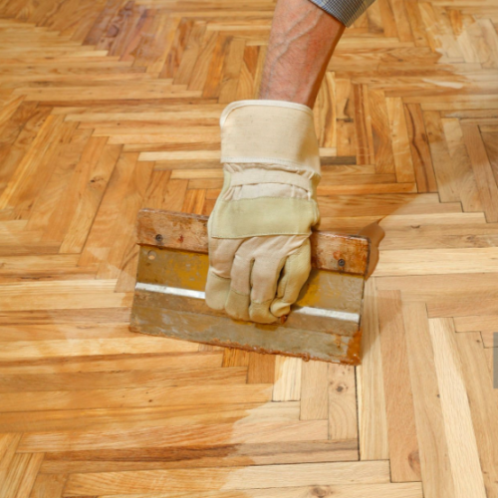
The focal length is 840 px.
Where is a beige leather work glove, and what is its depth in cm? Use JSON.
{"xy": [264, 210], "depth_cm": 91.6}
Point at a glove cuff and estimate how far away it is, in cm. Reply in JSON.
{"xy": [270, 135], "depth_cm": 91.9}
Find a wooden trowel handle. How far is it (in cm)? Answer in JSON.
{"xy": [197, 241], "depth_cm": 99.3}
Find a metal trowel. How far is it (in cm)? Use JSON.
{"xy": [204, 325], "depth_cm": 102.0}
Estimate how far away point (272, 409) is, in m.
0.95
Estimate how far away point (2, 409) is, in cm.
97.5
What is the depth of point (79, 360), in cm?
101.8
